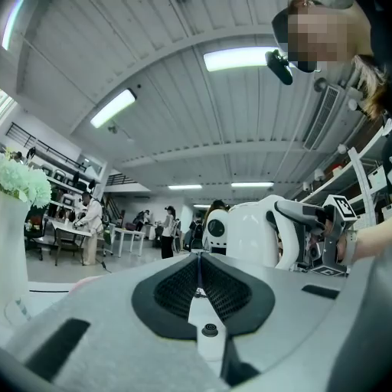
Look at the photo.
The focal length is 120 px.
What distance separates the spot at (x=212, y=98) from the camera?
That's 141.3 centimetres.

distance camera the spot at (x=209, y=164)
About 311.9 centimetres.

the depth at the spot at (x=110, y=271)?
I'd say 165.1 centimetres.

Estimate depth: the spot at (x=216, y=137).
Looks like 218.9 centimetres.

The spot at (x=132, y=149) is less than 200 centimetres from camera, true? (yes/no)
no

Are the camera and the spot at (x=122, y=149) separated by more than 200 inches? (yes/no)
no

